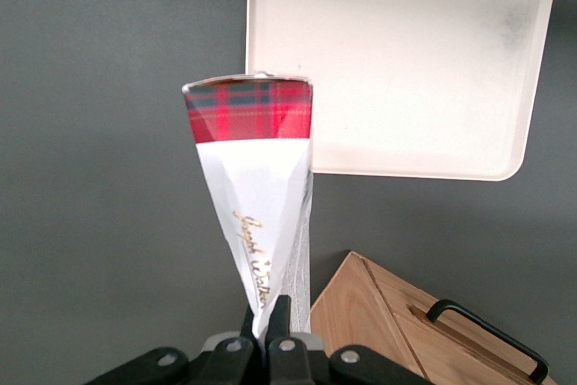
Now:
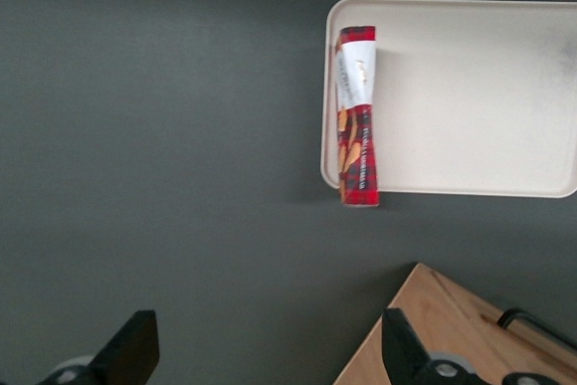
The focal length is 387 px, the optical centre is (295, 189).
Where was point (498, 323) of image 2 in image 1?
[427, 317]
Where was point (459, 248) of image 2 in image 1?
[394, 234]
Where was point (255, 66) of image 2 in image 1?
[166, 27]
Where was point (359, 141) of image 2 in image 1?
hidden
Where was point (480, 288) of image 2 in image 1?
[417, 277]
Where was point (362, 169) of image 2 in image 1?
hidden
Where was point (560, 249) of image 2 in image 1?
[499, 235]
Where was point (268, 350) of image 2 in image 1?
[190, 346]
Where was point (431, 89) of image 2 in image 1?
[364, 59]
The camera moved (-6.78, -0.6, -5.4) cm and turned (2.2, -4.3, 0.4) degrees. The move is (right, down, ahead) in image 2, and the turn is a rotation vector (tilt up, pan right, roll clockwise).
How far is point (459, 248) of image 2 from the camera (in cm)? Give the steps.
Same point in image 1: (394, 234)
Lens distortion: small
Without the rotation = (394, 234) rotated by (-2.2, 4.3, -0.4) degrees = (427, 250)
Parallax in x = 427 − 459 = -32 px
Pixels from centre = 427 − 295 = 132 px
Depth = (focal length × move right − pixels from centre × move ahead) ÷ parallax = (387 × (-6.78) − 132 × (-5.4)) ÷ (-32) = (-2623.86 − (-712.8)) ÷ (-32) = -1911.06 ÷ (-32) = 59.7 cm
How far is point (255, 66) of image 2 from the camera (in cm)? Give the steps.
Same point in image 1: (166, 27)
Lens distortion: small
Without the rotation = (166, 27) rotated by (-2.2, 4.3, -0.4) degrees = (198, 48)
Parallax in x = 198 − 255 = -57 px
Pixels from centre = 198 − 295 = -97 px
Depth = (focal length × move right − pixels from centre × move ahead) ÷ parallax = (387 × (-6.78) − (-97) × (-5.4)) ÷ (-57) = (-2623.86 − 523.8) ÷ (-57) = -3147.66 ÷ (-57) = 55.2 cm
